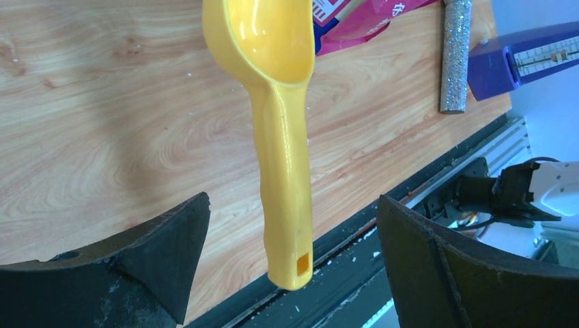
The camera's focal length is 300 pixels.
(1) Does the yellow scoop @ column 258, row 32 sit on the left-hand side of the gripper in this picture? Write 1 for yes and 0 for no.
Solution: 1
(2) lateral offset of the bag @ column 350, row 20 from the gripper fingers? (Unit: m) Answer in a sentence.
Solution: Measured sideways from the fingers, the position of the bag @ column 350, row 20 is 0.061 metres to the right.
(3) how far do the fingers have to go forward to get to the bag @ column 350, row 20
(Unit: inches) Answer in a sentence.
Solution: Ignoring sideways offset, the bag @ column 350, row 20 is ahead of the fingertips along the approach axis by 9.5 inches.
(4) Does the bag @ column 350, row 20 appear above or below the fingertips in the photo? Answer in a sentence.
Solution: In the photo, the bag @ column 350, row 20 is above the fingertips.
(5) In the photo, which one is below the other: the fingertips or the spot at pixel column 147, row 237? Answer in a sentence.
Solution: In the photo, the spot at pixel column 147, row 237 is below the fingertips.
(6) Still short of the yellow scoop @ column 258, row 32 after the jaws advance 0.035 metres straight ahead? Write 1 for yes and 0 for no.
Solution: 1
